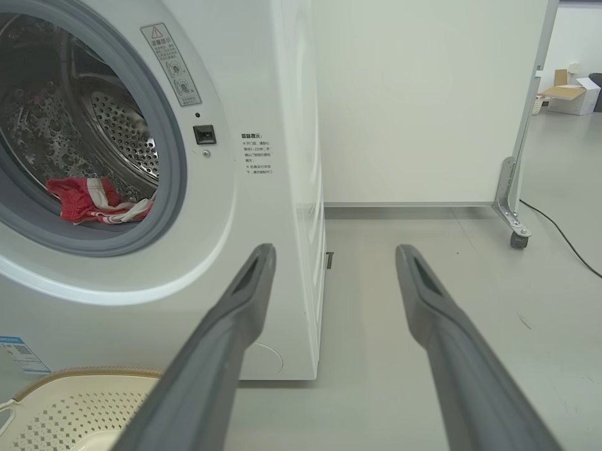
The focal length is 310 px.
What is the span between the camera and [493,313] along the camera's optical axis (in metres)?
0.653

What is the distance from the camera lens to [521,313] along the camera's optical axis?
64.6cm

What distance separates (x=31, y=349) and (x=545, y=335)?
0.964 metres

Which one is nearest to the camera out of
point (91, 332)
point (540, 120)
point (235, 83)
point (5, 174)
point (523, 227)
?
point (235, 83)

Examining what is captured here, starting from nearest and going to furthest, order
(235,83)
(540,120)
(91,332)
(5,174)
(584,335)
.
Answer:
(235,83), (5,174), (91,332), (584,335), (540,120)

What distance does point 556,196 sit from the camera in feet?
3.536

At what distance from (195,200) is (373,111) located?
2.063 ft

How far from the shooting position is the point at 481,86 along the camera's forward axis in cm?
76.1

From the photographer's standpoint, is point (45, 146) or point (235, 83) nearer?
point (235, 83)

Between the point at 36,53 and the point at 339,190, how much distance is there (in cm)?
75.7

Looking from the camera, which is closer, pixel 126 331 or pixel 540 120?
pixel 126 331

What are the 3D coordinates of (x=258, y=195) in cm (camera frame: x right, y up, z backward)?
(-4.6, 3.4, -34.6)

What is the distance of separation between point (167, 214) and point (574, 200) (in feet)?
4.426

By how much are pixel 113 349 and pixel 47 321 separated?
0.345 feet

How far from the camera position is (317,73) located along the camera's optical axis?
0.796m

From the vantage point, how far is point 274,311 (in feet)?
1.436

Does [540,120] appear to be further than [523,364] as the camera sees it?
Yes

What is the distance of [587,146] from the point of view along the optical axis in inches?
60.21

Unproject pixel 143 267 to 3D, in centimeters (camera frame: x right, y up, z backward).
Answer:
(-21.6, -5.8, -44.0)

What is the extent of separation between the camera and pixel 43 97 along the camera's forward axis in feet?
1.932

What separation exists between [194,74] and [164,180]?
0.123 m

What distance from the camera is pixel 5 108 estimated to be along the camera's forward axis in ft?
1.500

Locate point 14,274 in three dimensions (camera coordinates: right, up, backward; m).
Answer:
(-0.410, -0.070, -0.455)
